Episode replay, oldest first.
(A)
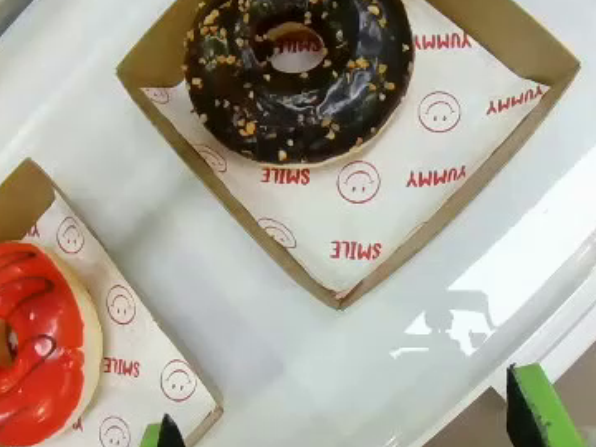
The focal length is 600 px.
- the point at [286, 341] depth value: 9.6 in
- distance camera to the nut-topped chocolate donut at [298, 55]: 9.3 in
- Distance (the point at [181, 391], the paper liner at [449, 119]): 6.4 in
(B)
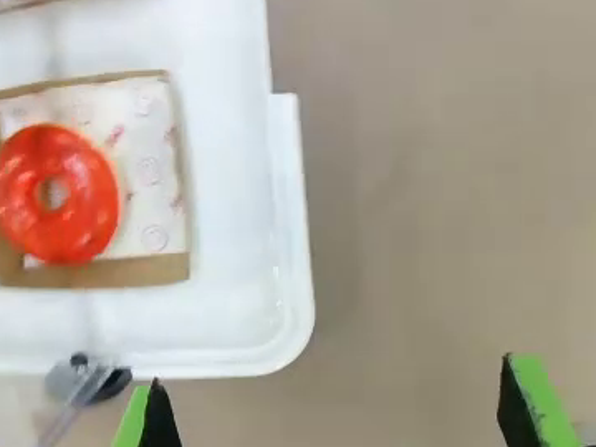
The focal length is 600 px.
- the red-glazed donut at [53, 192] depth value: 14.4 in
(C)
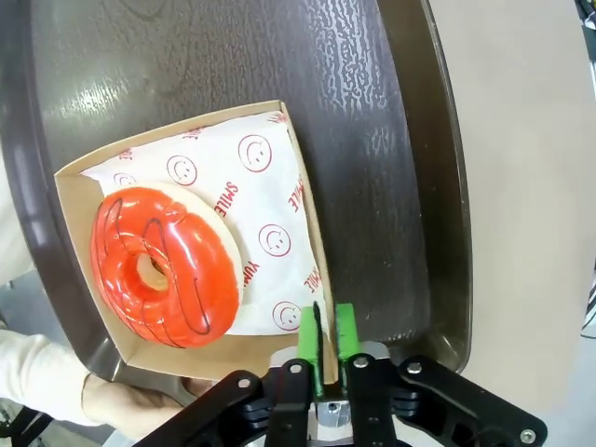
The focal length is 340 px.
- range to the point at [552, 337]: 15.1 in
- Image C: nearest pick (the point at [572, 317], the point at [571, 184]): the point at [571, 184]
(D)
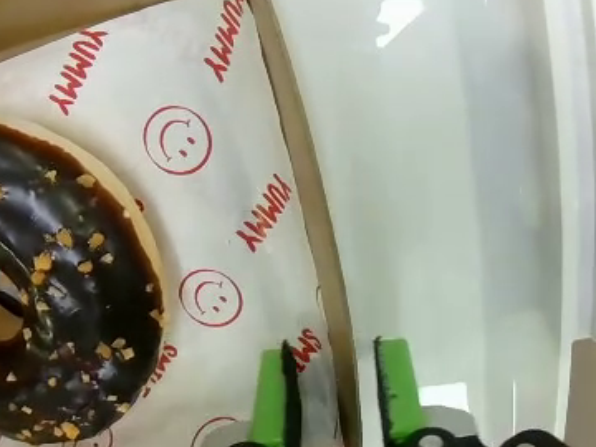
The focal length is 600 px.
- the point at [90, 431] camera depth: 5.9 in
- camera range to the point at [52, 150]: 5.1 in
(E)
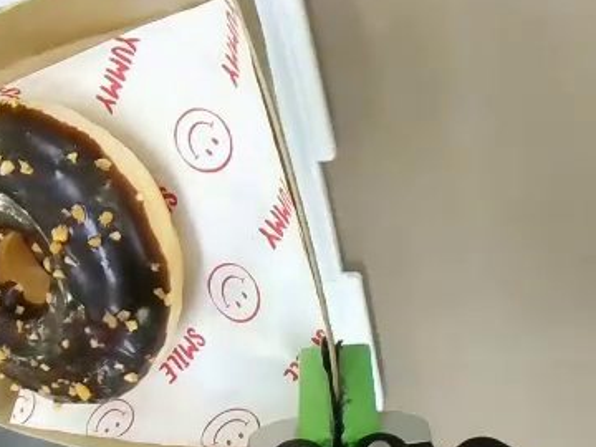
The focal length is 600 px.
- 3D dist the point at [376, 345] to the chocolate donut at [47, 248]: 16.9 in
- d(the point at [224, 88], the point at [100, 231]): 1.7 in
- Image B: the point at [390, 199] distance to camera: 15.2 in
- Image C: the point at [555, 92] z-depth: 11.4 in
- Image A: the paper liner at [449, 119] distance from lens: 9.4 in
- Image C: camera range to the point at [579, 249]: 13.3 in
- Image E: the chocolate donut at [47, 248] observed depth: 5.4 in
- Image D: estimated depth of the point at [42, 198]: 5.0 in
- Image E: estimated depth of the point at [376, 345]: 21.0 in
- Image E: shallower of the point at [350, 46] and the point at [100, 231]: the point at [100, 231]
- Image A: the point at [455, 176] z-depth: 9.3 in
